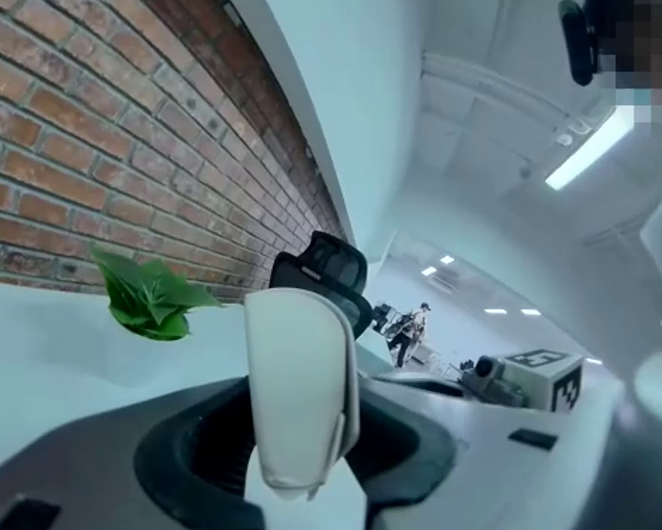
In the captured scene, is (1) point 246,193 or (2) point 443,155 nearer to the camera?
(1) point 246,193

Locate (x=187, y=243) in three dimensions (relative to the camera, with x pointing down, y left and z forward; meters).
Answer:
(-0.069, 0.435, 0.555)

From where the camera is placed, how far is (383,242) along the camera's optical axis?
9.315ft

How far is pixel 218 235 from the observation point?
0.660 metres

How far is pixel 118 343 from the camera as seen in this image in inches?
8.45

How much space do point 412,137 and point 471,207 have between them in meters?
1.343

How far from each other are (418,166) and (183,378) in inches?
136.93

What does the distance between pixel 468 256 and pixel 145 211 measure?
322.5cm

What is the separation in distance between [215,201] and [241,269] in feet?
1.188

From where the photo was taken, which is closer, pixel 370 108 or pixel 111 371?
pixel 111 371

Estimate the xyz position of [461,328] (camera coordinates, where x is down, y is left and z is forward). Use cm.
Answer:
(168.3, -361.8, 537.6)

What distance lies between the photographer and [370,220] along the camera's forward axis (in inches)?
83.82

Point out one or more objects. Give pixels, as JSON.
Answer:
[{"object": "glasses case", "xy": [300, 377]}]

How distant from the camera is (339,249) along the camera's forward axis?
0.815 metres

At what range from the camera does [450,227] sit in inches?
108.27

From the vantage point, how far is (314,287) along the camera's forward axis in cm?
80.4

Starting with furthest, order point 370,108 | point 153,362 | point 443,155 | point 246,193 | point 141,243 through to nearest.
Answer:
point 443,155, point 370,108, point 246,193, point 141,243, point 153,362

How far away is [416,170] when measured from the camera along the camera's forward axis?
2924mm
